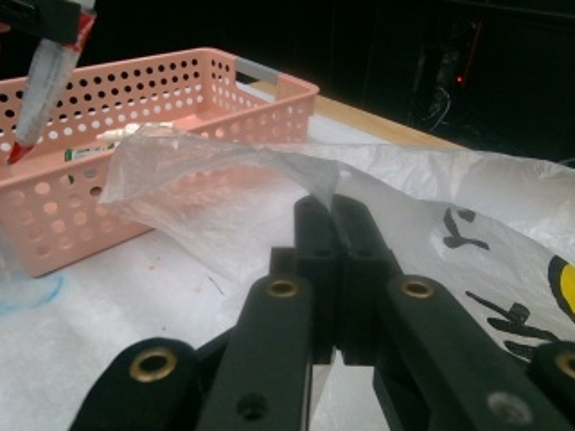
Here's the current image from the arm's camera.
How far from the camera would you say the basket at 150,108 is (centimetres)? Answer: 47.8 cm.
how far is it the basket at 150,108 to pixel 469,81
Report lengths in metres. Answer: 1.781 m.
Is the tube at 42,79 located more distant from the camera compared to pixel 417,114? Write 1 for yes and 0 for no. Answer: 0
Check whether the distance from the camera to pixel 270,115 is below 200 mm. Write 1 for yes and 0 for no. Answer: 0
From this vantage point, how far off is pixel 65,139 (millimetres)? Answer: 431 mm.
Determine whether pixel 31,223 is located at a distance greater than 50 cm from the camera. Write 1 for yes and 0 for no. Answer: 0
